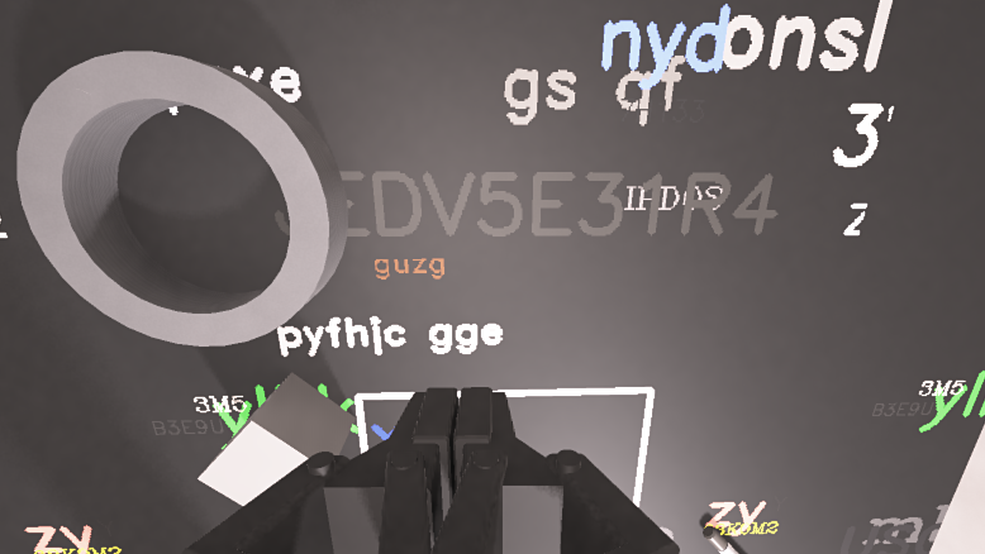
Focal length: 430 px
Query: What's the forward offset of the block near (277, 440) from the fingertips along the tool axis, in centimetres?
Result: 5.2 cm or so.
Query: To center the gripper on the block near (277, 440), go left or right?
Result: It's left for the block near (277, 440).
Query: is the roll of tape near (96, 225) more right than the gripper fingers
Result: Nope.
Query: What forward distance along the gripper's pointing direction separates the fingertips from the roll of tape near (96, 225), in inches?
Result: Estimated 2.8 in.
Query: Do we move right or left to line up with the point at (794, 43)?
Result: That's right.
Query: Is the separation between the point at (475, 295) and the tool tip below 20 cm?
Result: Yep.
